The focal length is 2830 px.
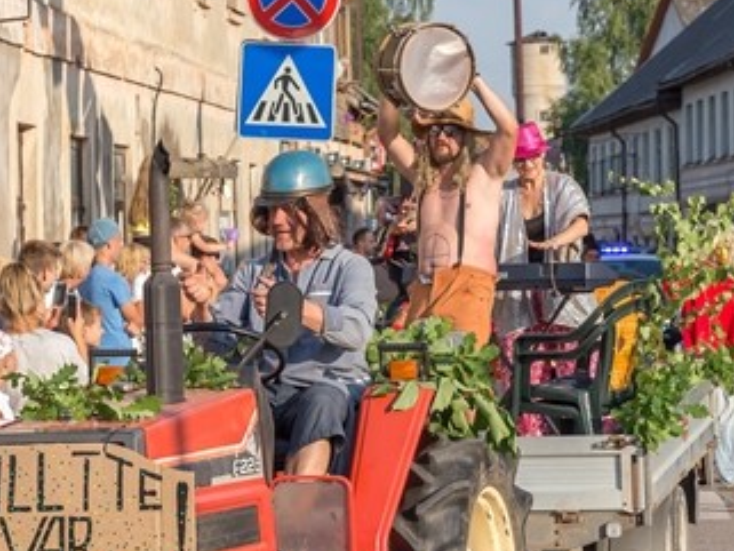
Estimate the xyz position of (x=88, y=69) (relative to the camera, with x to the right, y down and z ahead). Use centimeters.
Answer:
(-254, -187, 2572)

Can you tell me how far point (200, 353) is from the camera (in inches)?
347

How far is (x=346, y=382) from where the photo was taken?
9.38 meters

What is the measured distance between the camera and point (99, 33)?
26292mm

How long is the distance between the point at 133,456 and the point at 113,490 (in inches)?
4.4

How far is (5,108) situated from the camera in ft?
72.7

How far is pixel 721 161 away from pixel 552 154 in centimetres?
5963

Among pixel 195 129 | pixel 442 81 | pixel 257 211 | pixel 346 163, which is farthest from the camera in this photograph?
pixel 346 163

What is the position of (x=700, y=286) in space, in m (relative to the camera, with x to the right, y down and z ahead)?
(1.64, 0.06, 14.04)

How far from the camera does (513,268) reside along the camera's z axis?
1292cm

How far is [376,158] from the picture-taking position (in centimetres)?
4856

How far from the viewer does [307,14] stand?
18.1 meters

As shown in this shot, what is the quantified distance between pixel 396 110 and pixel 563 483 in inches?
67.0

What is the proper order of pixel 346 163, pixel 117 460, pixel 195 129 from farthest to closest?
1. pixel 346 163
2. pixel 195 129
3. pixel 117 460

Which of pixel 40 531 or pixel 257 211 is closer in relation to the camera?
pixel 40 531

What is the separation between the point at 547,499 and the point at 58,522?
13.7 feet

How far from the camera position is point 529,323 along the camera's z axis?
13.6 metres

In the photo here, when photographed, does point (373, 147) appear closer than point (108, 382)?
No

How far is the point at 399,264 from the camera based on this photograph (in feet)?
43.4

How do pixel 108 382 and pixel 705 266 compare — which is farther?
pixel 705 266

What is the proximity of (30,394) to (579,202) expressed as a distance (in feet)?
21.1

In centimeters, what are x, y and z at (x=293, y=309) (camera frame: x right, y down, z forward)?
(-21, 10, 826)

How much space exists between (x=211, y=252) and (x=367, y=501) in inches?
256
